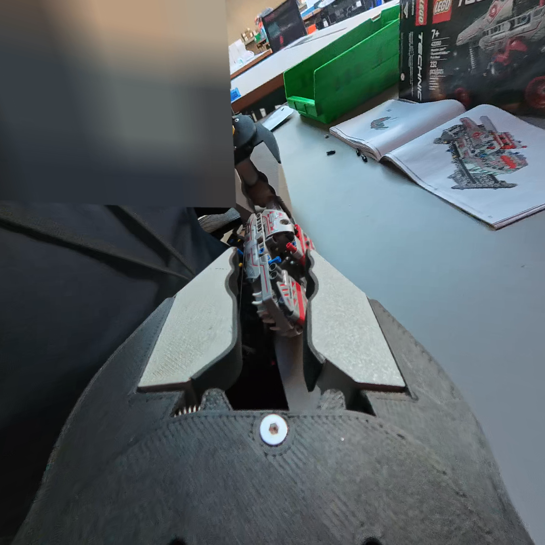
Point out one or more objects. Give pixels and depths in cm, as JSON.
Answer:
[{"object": "model", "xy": [277, 277], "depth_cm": 16.9}, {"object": "green bin", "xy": [339, 76], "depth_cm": 45.6}]

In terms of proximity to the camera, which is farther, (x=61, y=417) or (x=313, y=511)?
(x=61, y=417)

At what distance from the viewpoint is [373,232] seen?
25.4 cm

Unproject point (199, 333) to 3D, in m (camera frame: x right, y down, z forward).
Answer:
(-0.025, 0.021, 0.078)

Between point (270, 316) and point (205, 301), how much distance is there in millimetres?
82

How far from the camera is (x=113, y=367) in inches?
2.62

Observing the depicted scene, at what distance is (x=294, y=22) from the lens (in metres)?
2.74

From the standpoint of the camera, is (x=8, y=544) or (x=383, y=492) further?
(x=8, y=544)

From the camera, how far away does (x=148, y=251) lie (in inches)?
8.70

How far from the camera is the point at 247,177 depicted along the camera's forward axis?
0.30 m

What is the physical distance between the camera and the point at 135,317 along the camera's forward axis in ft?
0.61

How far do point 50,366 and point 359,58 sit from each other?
0.64 meters

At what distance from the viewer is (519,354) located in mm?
140

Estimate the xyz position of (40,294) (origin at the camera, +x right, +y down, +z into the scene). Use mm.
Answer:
(-144, 13, 142)

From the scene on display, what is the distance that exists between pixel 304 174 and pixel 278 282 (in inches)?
12.22

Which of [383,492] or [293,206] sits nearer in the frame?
[383,492]

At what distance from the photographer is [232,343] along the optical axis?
74mm

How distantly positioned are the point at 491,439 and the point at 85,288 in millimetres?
265
